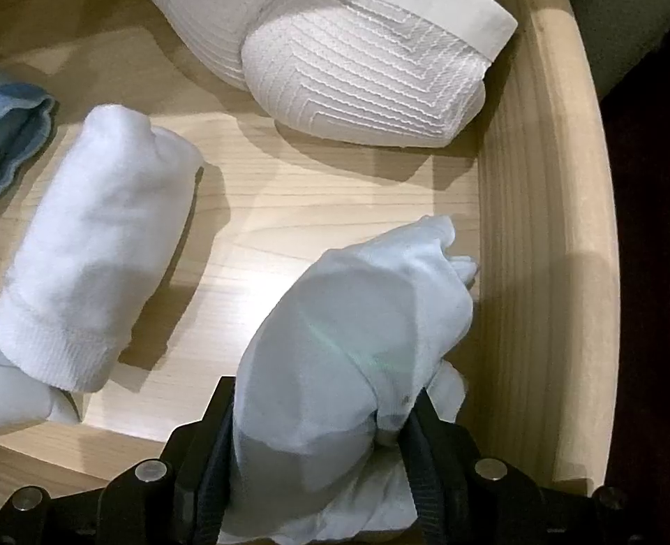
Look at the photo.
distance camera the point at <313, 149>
16.5 cm from the camera.
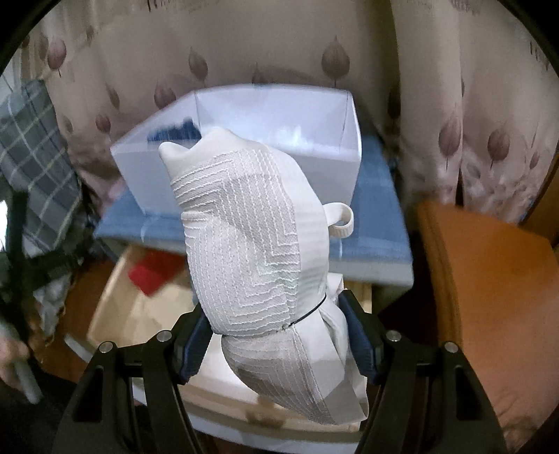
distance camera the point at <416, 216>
25.9 cm from the camera.
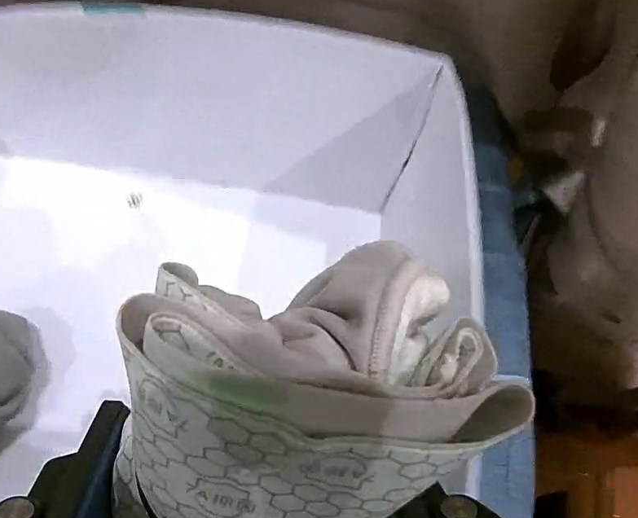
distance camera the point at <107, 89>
23.2 cm from the camera.
